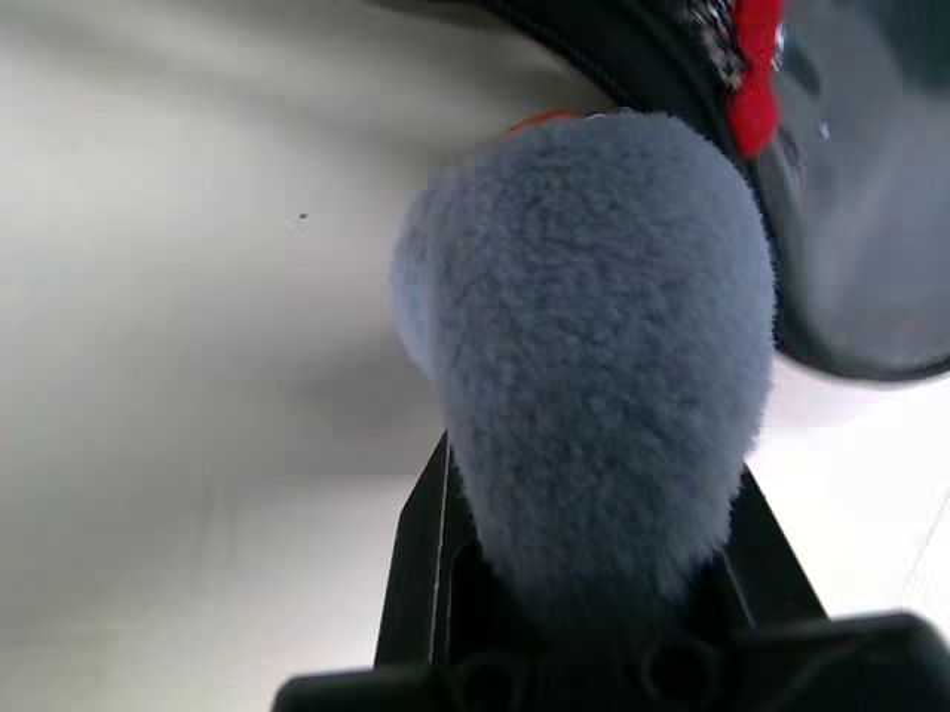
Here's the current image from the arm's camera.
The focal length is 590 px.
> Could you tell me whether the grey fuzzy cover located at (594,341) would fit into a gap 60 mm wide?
yes
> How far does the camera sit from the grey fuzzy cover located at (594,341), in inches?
about 2.1 in
